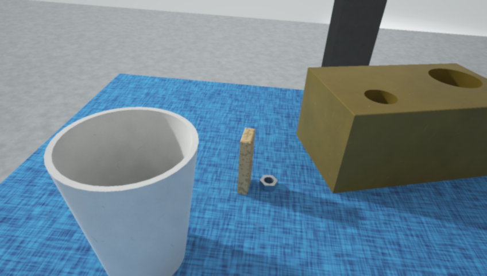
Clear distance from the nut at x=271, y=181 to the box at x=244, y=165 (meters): 0.008
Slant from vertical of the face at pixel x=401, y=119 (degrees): 0
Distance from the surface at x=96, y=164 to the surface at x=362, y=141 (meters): 0.182
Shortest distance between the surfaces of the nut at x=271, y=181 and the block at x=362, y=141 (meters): 0.044
